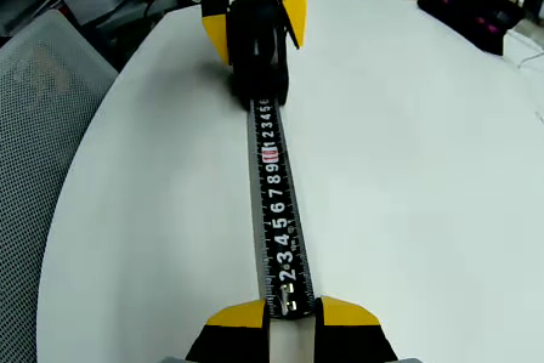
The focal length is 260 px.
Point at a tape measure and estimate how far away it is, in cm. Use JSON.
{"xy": [281, 249], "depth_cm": 13.2}
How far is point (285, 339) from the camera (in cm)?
11.0
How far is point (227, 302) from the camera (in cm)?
12.2
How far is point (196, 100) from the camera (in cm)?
22.6
